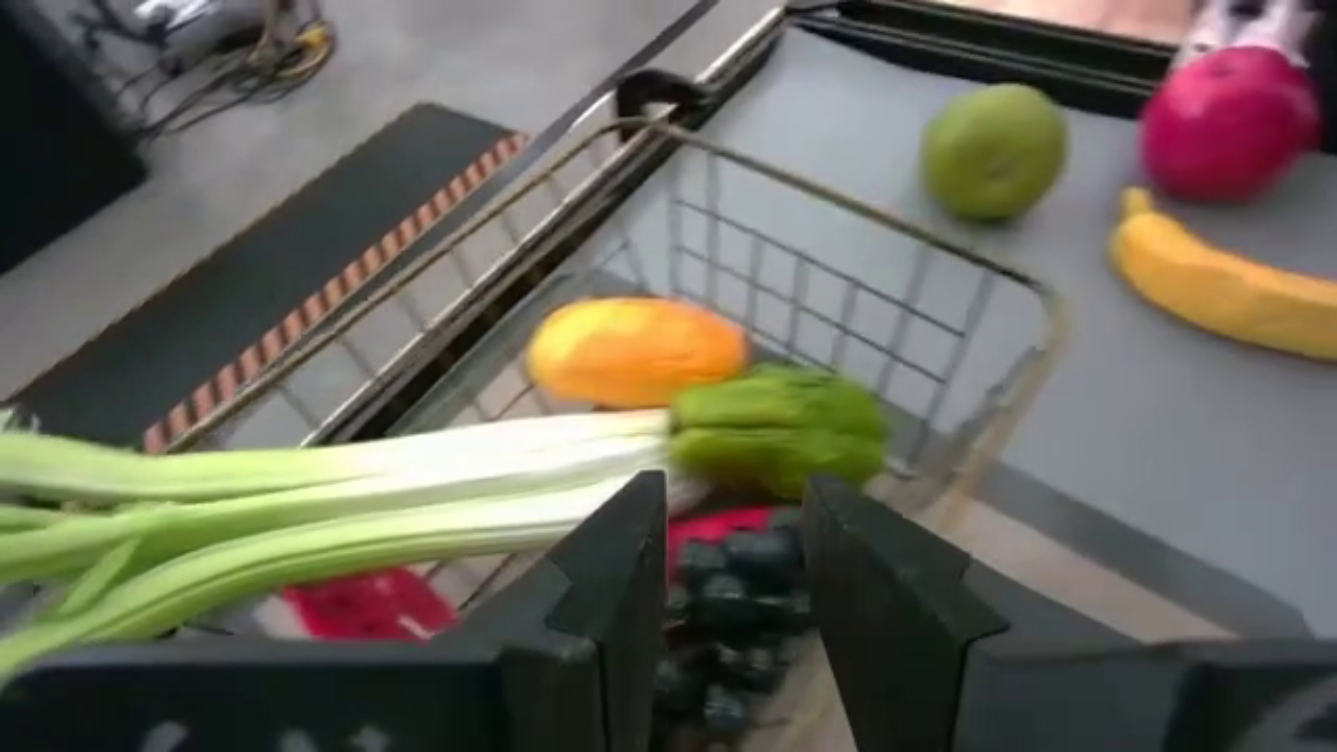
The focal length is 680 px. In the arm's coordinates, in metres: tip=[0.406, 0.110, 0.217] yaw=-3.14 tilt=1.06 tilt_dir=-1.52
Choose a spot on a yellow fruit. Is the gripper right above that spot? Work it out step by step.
Yellow fruit: pixel (1264, 306)
Where the gripper would land: (742, 719)
Error right in the image ≈ 0.266 m
Error up in the image ≈ 0.187 m
Image right, in the arm's axes = (cos(yaw), sin(yaw)) = (cos(-3.14), sin(-3.14)) = (-1.000, -0.002)
Image up, in the arm's axes = (-sin(yaw), cos(yaw)) = (0.002, -1.000)
Move = error right * image right + error up * image up = 0.266 * (-1.000, -0.002) + 0.187 * (0.002, -1.000) = (-0.266, -0.188) m
New position = tip + move = (0.406, 0.110) + (-0.266, -0.188) = (0.140, -0.078) m
Distance to move = sqrt((-0.266)^2 + (-0.188)^2) = 0.326 m
Lined up (within 0.02 m)? 0.326 >= 0.02, so no
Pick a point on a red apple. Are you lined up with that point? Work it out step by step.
Red apple: pixel (1233, 107)
Where the gripper would land: (742, 719)
Error right in the image ≈ 0.286 m
Error up in the image ≈ 0.298 m
Image right, in the arm's axes = (cos(yaw), sin(yaw)) = (cos(-3.14), sin(-3.14)) = (-1.000, -0.002)
Image up, in the arm's axes = (-sin(yaw), cos(yaw)) = (0.002, -1.000)
Move = error right * image right + error up * image up = 0.286 * (-1.000, -0.002) + 0.298 * (0.002, -1.000) = (-0.285, -0.299) m
New position = tip + move = (0.406, 0.110) + (-0.285, -0.299) = (0.121, -0.189) m
Distance to move = sqrt((-0.285)^2 + (-0.299)^2) = 0.413 m
Lined up (within 0.02 m)? 0.413 >= 0.02, so no
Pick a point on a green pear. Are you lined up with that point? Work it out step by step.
Green pear: pixel (995, 136)
Where the gripper would land: (742, 719)
Error right in the image ≈ 0.159 m
Error up in the image ≈ 0.295 m
Image right, in the arm's axes = (cos(yaw), sin(yaw)) = (cos(-3.14), sin(-3.14)) = (-1.000, -0.002)
Image up, in the arm's axes = (-sin(yaw), cos(yaw)) = (0.002, -1.000)
Move = error right * image right + error up * image up = 0.159 * (-1.000, -0.002) + 0.295 * (0.002, -1.000) = (-0.158, -0.295) m
New position = tip + move = (0.406, 0.110) + (-0.158, -0.295) = (0.248, -0.185) m
Distance to move = sqrt((-0.158)^2 + (-0.295)^2) = 0.335 m
Lined up (within 0.02 m)? 0.335 >= 0.02, so no
